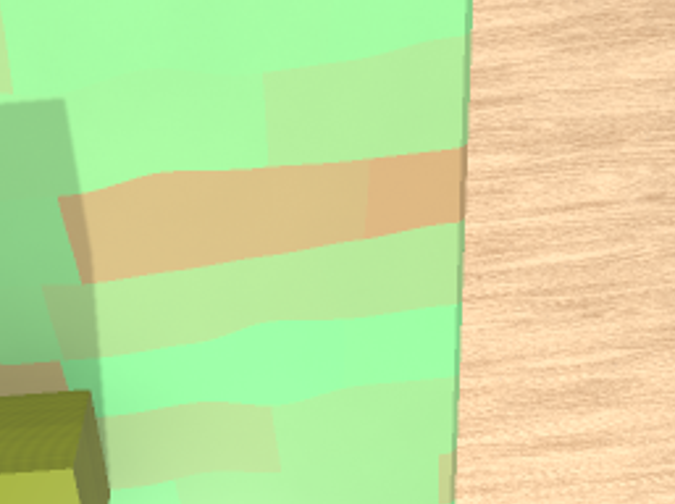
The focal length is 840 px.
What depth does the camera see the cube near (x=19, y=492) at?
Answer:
17.0 cm
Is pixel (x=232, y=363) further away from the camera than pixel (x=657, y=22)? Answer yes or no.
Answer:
no
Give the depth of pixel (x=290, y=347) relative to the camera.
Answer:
20.3 cm
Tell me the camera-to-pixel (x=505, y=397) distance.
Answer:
126.5 cm
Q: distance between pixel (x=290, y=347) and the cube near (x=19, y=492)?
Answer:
7.2 cm
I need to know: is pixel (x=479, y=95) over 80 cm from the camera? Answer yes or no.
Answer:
yes
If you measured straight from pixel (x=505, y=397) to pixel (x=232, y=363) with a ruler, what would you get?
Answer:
111.4 cm
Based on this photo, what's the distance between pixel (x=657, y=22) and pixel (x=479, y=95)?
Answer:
21.5 cm
